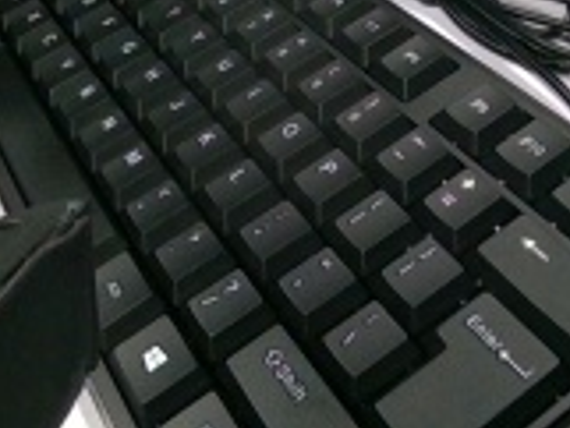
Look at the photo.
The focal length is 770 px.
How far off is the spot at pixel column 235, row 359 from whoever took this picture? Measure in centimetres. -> The camera is 16.7 centimetres from the spot at pixel column 235, row 359.
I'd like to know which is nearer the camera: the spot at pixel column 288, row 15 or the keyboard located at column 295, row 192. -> It looks like the keyboard located at column 295, row 192 is nearer.
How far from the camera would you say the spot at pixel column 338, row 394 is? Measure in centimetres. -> Roughly 16.3 centimetres.
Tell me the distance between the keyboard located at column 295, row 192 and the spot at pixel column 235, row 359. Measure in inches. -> It's about 1.8 inches.
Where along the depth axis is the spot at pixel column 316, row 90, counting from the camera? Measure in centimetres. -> I'd say 21.1 centimetres.
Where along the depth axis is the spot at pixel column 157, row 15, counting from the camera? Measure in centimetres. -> 25.6 centimetres or so.
